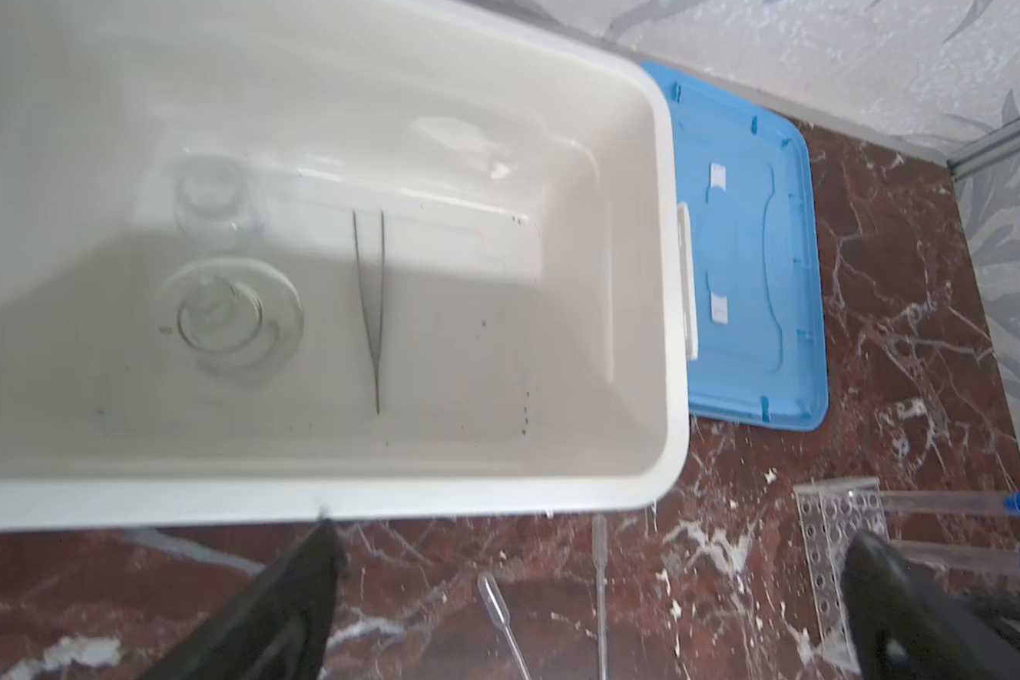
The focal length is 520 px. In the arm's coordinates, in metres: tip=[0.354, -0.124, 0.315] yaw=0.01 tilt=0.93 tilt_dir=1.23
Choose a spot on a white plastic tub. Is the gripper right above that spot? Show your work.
White plastic tub: pixel (102, 46)
Spot straight below the gripper: (393, 513)
Error right in the picture ~ -0.183 m
Error up in the picture ~ 0.216 m
Picture right, in the arm's axes = (cos(yaw), sin(yaw)) = (cos(0.01), sin(0.01)) = (1.000, 0.010)
Picture up, in the arm's axes = (-sin(yaw), cos(yaw)) = (-0.010, 1.000)
Move = error right * picture right + error up * picture up = -0.183 * (1.000, 0.010) + 0.216 * (-0.010, 1.000) = (-0.185, 0.214) m
New position = tip + move = (0.354, -0.124) + (-0.185, 0.214) = (0.169, 0.090) m
Distance to move = sqrt((-0.185)**2 + 0.214**2) = 0.283 m
Lined up (within 0.02 m)? 0.283 >= 0.02, so no
